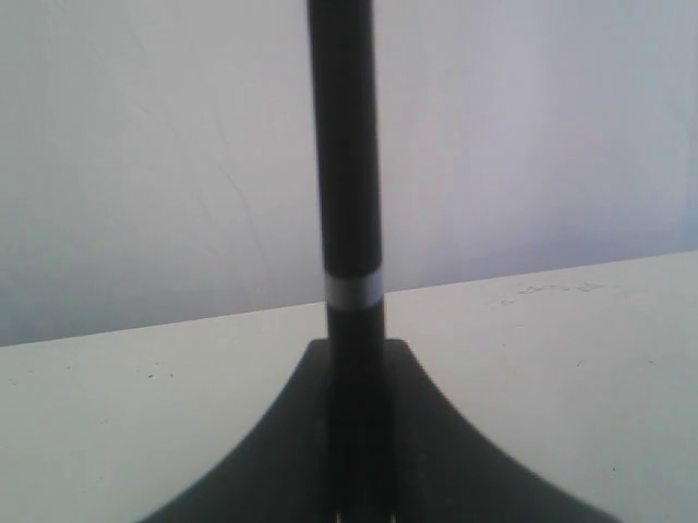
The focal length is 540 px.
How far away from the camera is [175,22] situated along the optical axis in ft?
1.597

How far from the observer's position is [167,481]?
1.251ft

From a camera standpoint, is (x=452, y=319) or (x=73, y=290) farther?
(x=73, y=290)

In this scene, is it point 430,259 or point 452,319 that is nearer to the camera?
point 452,319

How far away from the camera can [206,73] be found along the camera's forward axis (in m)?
0.509

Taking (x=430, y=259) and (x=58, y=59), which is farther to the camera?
(x=430, y=259)

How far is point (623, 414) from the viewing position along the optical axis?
0.369 m

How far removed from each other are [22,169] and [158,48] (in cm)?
20.3

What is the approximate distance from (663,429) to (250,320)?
361mm

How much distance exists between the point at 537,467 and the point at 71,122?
510 millimetres

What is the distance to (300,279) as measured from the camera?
0.617 meters

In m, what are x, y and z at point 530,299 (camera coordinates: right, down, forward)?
(0.169, 0.057, 0.499)

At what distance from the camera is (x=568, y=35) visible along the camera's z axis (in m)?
0.486

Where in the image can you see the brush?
(347, 163)

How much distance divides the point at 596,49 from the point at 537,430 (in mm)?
340

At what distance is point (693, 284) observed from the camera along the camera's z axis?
1.568ft

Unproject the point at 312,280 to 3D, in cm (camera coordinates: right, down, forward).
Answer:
(-4.1, 5.0, 61.7)

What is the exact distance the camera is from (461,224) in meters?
0.577
